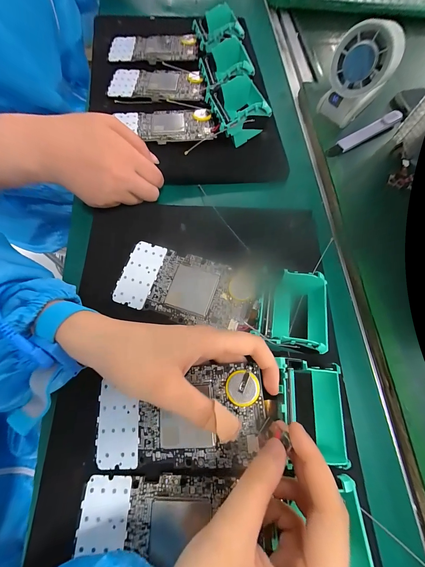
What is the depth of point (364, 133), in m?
0.310
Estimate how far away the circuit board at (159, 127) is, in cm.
30.3
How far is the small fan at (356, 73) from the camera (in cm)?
28.6
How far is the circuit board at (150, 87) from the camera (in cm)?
33.8
